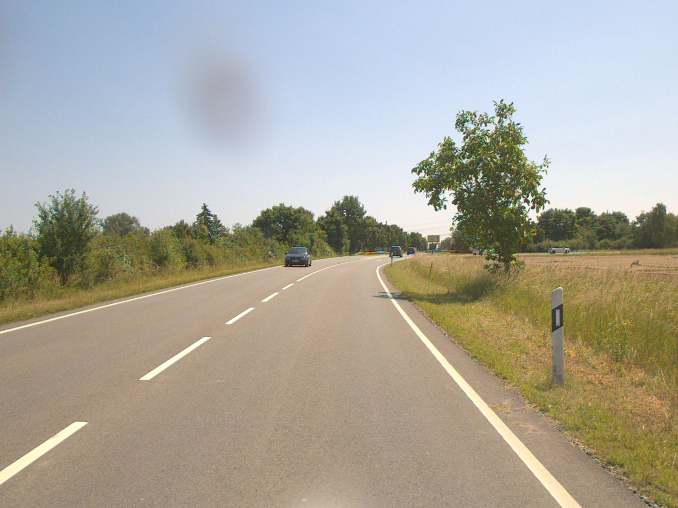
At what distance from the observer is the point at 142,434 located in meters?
6.09

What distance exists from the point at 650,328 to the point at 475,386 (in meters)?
3.86

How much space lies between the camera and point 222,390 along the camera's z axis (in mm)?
7834

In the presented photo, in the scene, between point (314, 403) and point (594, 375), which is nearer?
point (314, 403)

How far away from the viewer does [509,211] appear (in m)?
22.2

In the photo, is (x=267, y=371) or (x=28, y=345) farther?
(x=28, y=345)

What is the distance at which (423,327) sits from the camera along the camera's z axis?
46.6 feet

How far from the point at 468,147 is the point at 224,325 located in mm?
12258

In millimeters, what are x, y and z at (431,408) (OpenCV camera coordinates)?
(874, 1394, 6985)

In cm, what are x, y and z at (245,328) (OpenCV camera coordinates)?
(-173, 132, 1374)

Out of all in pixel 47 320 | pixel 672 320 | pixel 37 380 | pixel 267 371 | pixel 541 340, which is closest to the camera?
pixel 37 380

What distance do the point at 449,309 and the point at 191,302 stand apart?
6.83 m

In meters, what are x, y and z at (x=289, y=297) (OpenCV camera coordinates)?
(-1.47, 1.22, 21.85)

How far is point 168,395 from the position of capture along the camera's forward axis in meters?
7.52

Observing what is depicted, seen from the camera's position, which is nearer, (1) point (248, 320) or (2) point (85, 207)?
(1) point (248, 320)

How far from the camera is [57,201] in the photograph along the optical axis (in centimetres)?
2489

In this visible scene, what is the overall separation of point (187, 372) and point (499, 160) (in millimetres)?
16373

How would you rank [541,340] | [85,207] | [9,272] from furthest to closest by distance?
[85,207]
[9,272]
[541,340]

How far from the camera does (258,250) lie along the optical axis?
233 feet

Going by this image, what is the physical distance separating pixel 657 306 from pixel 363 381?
230 inches

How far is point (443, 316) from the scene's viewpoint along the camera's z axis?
16059 mm

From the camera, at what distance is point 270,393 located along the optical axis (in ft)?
25.5

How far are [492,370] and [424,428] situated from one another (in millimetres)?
3301
